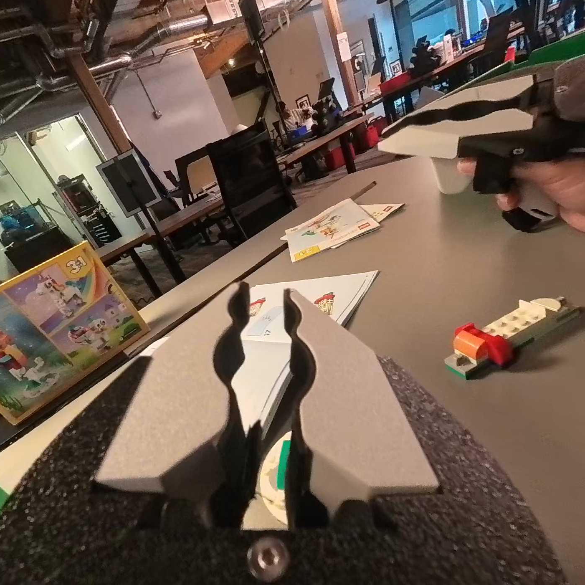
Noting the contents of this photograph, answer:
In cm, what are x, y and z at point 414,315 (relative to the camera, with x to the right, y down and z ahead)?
(9.4, 2.0, 27.3)

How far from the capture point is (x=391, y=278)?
0.34m

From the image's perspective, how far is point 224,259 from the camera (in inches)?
25.28

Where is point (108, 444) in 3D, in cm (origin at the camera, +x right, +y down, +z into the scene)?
(-3.9, 3.2, 6.4)

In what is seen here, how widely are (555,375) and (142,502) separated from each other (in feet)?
0.68

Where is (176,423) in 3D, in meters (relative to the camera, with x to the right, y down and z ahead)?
(-0.026, 0.030, 0.071)

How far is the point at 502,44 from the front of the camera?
4007mm

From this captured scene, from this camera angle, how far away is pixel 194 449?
0.07m

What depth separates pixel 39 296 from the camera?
37.1 cm

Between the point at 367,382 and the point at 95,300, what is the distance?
1.395 feet

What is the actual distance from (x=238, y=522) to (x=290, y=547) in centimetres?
14.4

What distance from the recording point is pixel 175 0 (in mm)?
5309

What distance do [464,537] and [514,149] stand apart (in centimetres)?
25.6

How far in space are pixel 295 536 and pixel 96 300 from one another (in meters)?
0.45

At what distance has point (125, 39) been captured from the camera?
504.7cm

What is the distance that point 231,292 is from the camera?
12.4 cm

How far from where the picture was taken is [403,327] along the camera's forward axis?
10.41 inches
